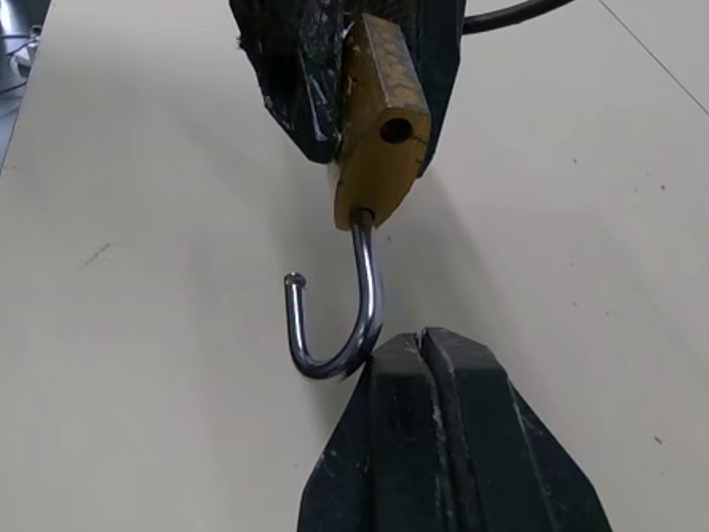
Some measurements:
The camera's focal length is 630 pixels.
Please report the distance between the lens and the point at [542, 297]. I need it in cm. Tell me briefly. Depth: 23.9 cm.
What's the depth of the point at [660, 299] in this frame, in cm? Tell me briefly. Maybe 25.1 cm.
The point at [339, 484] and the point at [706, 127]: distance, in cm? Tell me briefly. It's about 35.0 cm.
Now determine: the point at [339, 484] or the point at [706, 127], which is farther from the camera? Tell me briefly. That's the point at [706, 127].
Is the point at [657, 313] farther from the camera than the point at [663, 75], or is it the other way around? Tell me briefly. The point at [663, 75] is the more distant one.
